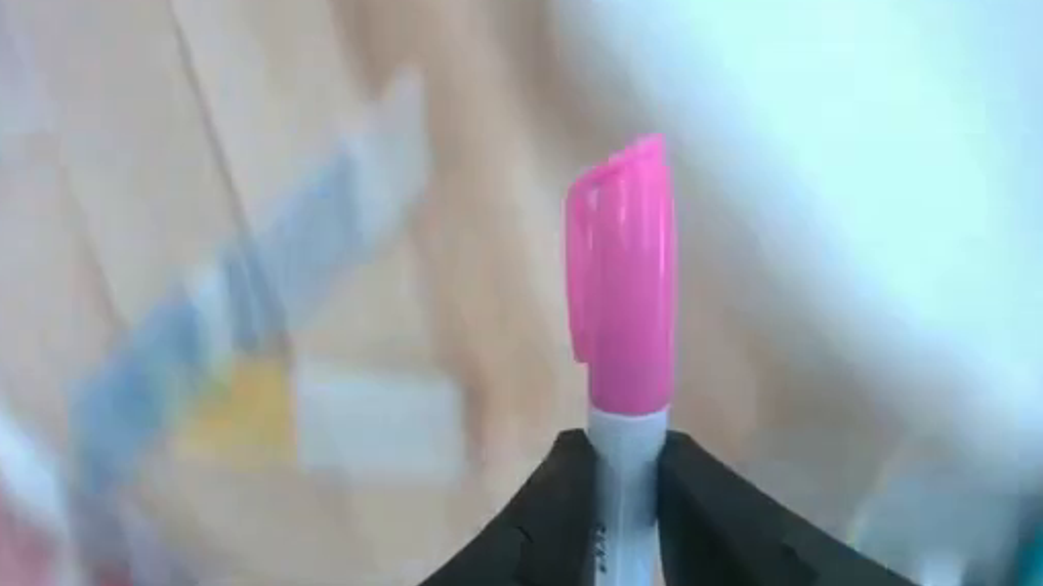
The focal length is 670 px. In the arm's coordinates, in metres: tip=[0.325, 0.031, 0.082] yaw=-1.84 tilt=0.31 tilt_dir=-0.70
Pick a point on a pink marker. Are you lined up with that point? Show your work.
Pink marker: at (621, 277)
Spot straight below the gripper: (553, 377)
Gap right in the picture ≈ -0.005 m, after correcting for the viewing angle (in raw pixels, the point is right of the landing spot)
Gap up in the picture ≈ 0.029 m
Picture right, in the arm's axes = (cos(yaw), sin(yaw)) = (cos(-1.84), sin(-1.84)) = (-0.266, -0.964)
Picture up, in the arm's axes = (-sin(yaw), cos(yaw)) = (0.964, -0.266)
Move = gap right × picture right + gap up × picture up = -0.005 × (-0.266, -0.964) + 0.029 × (0.964, -0.266) = (0.029, -0.003) m
Target = tip + move = (0.325, 0.031) + (0.029, -0.003) = (0.354, 0.028) m
Distance to move = √(0.029² + (-0.003)²) = 0.029 m
Lined up (within 0.02 m)? 0.029 ≥ 0.02, so no
